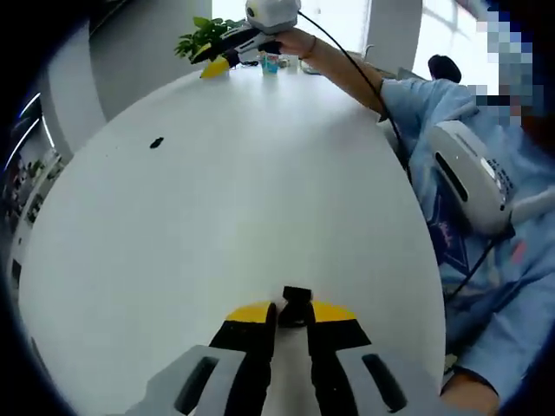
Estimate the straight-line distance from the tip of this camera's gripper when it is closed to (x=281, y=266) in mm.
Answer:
18

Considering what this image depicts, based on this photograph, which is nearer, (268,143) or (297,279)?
(297,279)

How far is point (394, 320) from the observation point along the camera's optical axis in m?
0.11

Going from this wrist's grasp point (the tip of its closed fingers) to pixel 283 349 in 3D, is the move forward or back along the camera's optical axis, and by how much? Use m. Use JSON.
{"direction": "back", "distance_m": 0.025}

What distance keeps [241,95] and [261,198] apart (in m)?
0.37

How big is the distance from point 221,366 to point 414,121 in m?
0.41

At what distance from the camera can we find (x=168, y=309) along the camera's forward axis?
0.358 feet

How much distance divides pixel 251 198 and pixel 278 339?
126 millimetres

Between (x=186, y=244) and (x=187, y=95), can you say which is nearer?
(x=186, y=244)

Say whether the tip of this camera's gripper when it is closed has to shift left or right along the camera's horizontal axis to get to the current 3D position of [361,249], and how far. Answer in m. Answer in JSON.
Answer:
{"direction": "right", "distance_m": 0.066}

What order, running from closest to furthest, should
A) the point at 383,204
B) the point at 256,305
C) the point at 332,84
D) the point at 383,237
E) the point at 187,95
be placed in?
1. the point at 256,305
2. the point at 383,237
3. the point at 383,204
4. the point at 187,95
5. the point at 332,84

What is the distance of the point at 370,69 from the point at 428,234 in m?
0.33

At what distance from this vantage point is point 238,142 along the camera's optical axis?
0.24 meters

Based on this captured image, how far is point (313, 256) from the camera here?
0.14m

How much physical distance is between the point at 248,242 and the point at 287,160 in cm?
11.3

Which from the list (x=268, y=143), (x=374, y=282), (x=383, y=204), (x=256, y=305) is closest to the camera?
(x=256, y=305)

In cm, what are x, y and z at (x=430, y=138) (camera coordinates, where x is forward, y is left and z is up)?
(19.6, -22.0, 12.0)

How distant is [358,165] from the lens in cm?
21.3

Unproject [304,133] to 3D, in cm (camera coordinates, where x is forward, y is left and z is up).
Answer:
(25.6, -2.8, 12.7)

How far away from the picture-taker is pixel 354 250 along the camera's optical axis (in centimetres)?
14.4

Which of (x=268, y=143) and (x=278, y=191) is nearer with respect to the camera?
(x=278, y=191)

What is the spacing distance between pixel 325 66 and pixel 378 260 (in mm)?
337

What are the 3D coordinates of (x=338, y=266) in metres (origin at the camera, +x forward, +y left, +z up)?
(0.136, -0.041, -0.039)

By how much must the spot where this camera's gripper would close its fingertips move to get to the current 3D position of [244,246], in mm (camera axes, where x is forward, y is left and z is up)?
(21, 31, 27)

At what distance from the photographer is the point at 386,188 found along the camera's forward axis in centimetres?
19.0

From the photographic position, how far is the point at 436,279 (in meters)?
0.12

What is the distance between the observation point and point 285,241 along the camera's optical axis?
5.87 inches
